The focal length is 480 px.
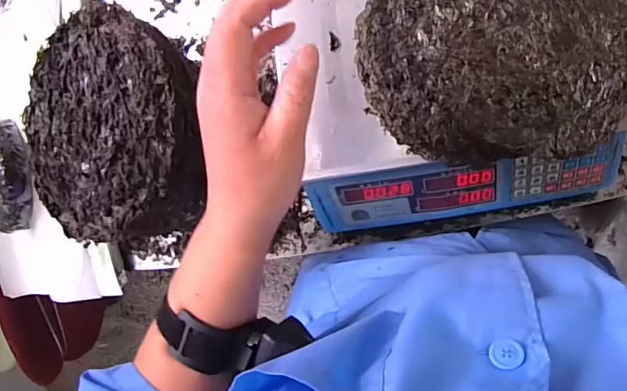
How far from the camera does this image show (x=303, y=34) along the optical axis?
0.437 meters

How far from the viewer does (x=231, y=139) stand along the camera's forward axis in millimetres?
237

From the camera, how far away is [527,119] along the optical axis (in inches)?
13.73

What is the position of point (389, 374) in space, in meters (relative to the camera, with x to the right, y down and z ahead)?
(0.032, 0.091, 0.233)

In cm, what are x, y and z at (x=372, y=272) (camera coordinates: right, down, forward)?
(5.4, 7.3, 45.6)

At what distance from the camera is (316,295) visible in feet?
1.586

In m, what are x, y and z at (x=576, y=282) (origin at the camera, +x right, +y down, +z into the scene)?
(0.174, 0.066, 0.293)

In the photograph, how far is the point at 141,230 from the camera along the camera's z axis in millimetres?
474

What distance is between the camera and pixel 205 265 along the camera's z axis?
27.6cm

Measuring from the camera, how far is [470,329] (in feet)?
0.853

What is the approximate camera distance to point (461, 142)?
1.268 feet

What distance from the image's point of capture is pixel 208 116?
0.247 m
